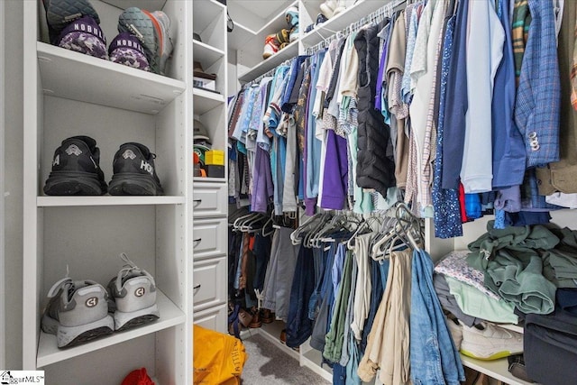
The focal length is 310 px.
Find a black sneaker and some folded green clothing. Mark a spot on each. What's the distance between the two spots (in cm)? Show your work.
Black sneaker: at (76, 169), depth ≈ 67.1 cm
Folded green clothing: at (481, 303), depth ≈ 91.9 cm
Offset across the image ≈ 109.1 cm
Depth offset = 91.9 − 67.1 = 24.8 cm
Total distance = √(offset across the image² + depth offset²) = √(109.1² + 24.8²) = 111.9 cm
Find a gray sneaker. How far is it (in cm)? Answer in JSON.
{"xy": [132, 297], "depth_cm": 72.0}
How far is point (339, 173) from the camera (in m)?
1.158
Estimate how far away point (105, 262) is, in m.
0.882
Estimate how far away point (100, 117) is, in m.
0.889
